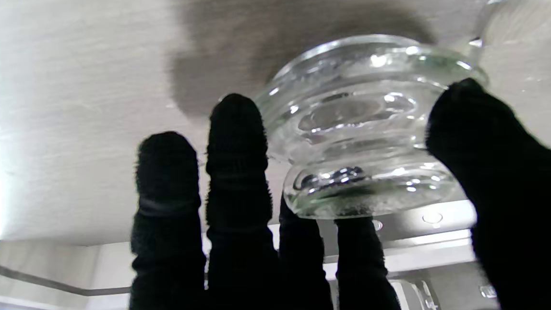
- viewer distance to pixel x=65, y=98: 10.2 centimeters
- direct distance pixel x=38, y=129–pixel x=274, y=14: 12.0 centimeters
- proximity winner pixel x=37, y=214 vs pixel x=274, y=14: Pixel x=274, y=14
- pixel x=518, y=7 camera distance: 7.8 centimeters
